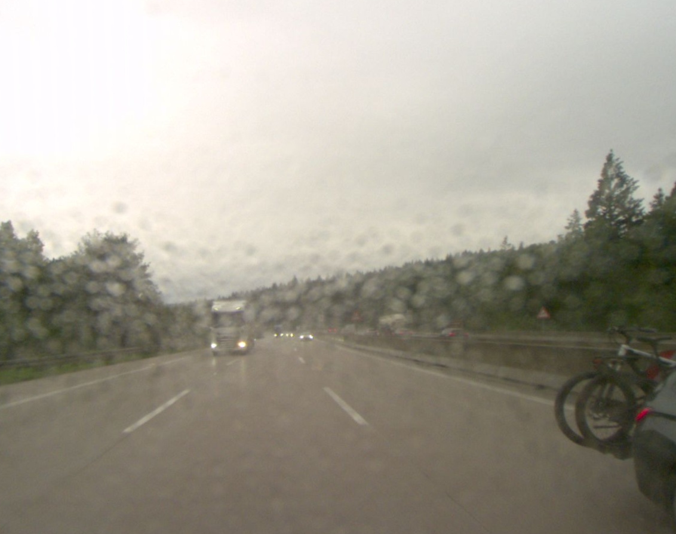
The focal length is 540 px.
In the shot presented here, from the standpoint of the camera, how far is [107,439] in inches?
312

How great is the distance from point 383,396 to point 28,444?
26.3 ft

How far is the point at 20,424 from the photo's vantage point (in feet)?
30.2

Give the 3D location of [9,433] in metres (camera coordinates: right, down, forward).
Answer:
(-5.81, 2.88, 8.51)

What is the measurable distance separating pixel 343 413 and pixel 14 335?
2367 cm

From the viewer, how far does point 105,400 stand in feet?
42.7

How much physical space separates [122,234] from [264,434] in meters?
41.3

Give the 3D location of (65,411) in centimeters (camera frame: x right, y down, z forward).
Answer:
(-614, 319, 1106)

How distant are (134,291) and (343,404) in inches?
1448

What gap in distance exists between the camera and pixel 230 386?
16.0 m

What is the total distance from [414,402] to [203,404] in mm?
4744

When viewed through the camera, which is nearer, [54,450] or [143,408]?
[54,450]

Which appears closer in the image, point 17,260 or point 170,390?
point 170,390

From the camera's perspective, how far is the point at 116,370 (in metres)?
24.1

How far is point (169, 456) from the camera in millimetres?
6959

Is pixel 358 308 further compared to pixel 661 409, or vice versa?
pixel 358 308

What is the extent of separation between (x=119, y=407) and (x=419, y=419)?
6.76 meters

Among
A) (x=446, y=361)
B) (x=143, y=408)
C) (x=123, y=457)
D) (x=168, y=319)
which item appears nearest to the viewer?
(x=123, y=457)

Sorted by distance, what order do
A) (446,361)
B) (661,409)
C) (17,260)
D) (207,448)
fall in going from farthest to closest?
(17,260)
(446,361)
(207,448)
(661,409)

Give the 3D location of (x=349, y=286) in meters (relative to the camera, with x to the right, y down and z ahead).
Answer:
(0.49, 2.08, 54.57)

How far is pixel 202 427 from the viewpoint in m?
9.09

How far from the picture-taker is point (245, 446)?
761 cm

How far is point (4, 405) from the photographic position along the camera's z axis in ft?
39.6
